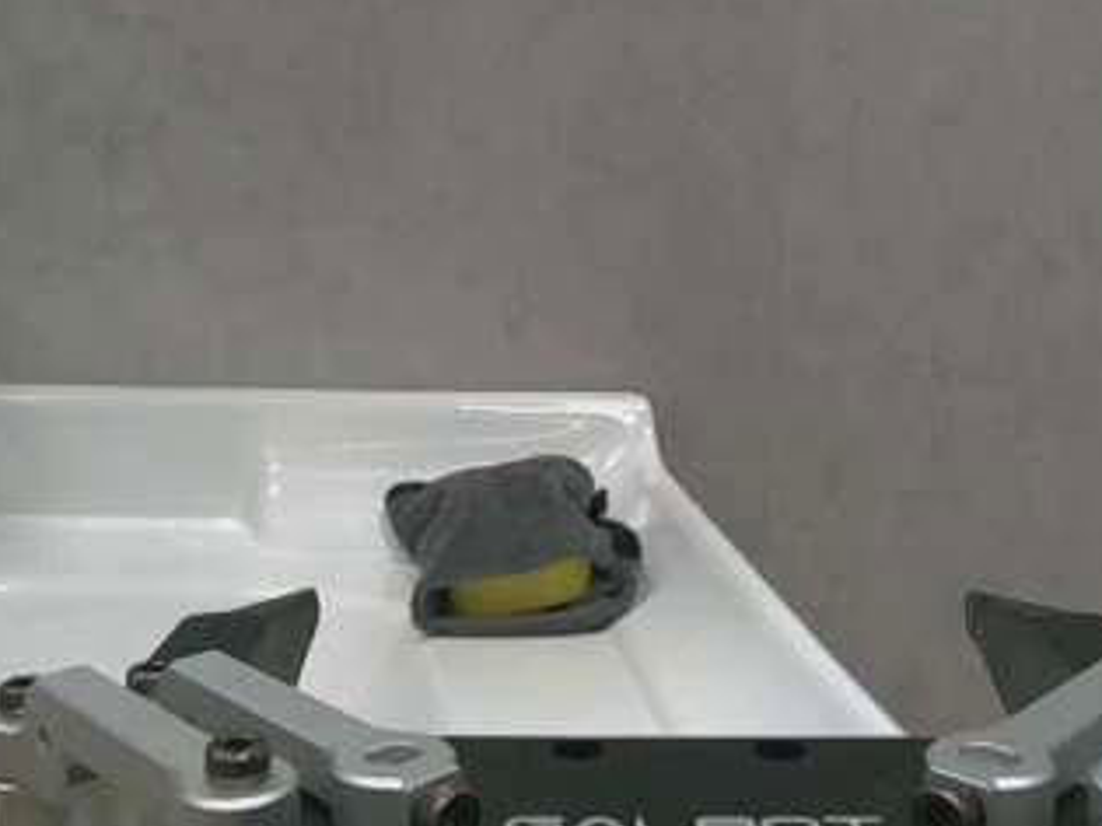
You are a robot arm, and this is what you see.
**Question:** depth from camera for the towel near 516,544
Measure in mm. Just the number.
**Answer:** 622

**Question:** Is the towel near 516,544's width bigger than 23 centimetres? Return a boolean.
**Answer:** false

